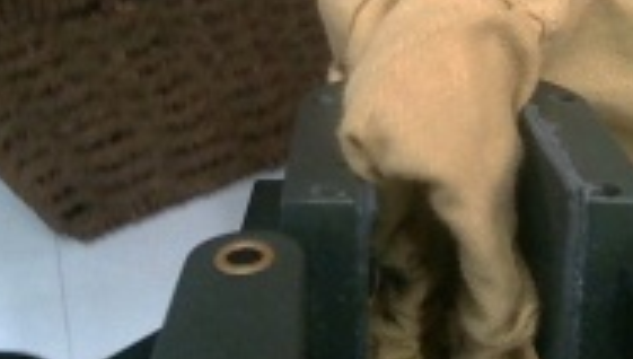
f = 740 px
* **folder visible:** no
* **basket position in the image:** (160,99)
